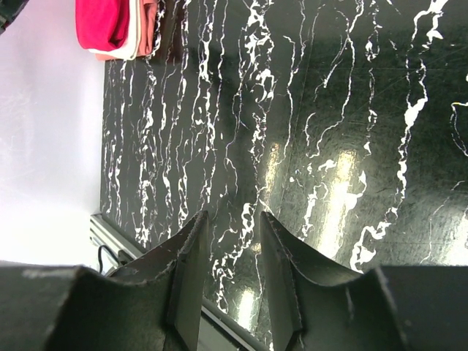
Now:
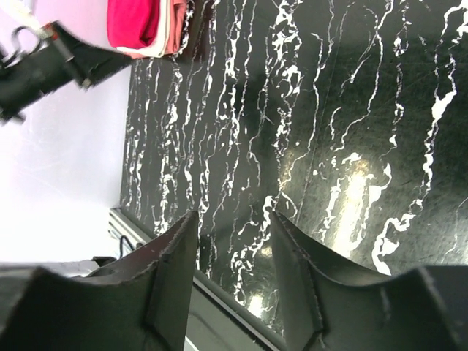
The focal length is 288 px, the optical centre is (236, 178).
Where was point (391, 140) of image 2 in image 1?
[365, 146]
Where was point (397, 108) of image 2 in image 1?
[370, 114]
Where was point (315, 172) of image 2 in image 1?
[292, 179]
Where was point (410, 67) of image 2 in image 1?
[382, 72]
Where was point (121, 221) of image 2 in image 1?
[102, 227]
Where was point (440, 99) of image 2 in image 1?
[412, 105]
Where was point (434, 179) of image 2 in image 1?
[408, 187]
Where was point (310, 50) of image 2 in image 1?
[283, 53]
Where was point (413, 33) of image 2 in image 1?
[384, 37]
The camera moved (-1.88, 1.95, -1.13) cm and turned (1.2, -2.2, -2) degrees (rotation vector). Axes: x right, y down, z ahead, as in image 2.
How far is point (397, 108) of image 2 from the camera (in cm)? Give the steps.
In image 1: (370, 114)
Lens distortion: small
Without the rotation = (370, 114) rotated by (-1.2, 2.2, 2) degrees = (385, 124)
Disparity in y = 124 - 108 = 16 px
Pixels from centre = 124 - 178 = -54 px
Depth = (focal length · move down - pixels from centre · move ahead) / disparity = (288 · 1.95 - (-54) · (-1.13)) / 16 = (561.6 - 61.02) / 16 = 500.58 / 16 = 31.3 cm
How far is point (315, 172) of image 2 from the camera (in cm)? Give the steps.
In image 1: (292, 179)
Lens distortion: small
Without the rotation = (292, 179) rotated by (-1.2, 2.2, 2) degrees = (303, 187)
Disparity in y = 187 - 172 = 15 px
Pixels from centre = 187 - 178 = 9 px
Depth = (focal length · move down - pixels from centre · move ahead) / disparity = (288 · 1.95 - 9 · (-1.13)) / 15 = (561.6 - (-10.17)) / 15 = 571.77 / 15 = 38.1 cm
